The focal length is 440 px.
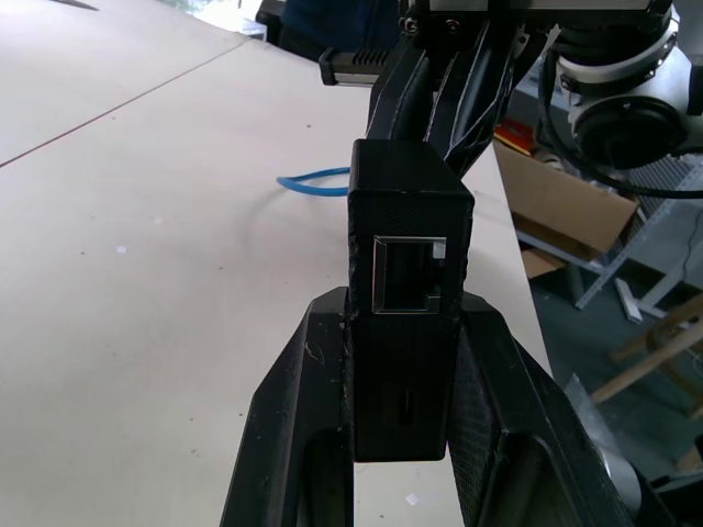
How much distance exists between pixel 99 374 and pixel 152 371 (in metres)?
0.022

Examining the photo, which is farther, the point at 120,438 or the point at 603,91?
the point at 603,91

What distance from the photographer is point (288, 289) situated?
0.270 metres

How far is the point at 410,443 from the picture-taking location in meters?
0.086

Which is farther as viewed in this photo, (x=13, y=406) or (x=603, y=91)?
(x=603, y=91)

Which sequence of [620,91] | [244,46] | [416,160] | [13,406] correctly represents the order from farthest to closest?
[244,46] > [620,91] > [13,406] > [416,160]

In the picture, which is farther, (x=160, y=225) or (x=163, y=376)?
(x=160, y=225)

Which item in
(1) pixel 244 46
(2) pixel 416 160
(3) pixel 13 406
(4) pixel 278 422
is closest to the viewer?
(4) pixel 278 422

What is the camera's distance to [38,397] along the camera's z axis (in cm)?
17.8

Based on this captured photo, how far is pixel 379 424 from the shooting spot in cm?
8.4

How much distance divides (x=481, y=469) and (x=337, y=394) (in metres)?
0.025

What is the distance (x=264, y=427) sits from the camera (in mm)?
62

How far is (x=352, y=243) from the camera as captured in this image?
7.5 centimetres

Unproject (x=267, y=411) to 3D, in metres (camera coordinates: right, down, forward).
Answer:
(-0.012, 0.022, 0.064)

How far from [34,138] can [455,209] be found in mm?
344

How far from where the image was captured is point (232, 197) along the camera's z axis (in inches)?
12.70

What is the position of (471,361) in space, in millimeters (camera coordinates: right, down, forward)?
(19, 16, 70)

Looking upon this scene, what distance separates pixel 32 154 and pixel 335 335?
31.6 cm

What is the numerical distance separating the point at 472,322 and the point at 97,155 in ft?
1.064

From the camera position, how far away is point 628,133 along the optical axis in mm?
269

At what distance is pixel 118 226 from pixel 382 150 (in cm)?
22.5

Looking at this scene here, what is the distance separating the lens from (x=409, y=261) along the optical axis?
7.5 centimetres

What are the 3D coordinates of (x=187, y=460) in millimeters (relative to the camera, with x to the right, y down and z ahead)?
(-68, 81, 177)
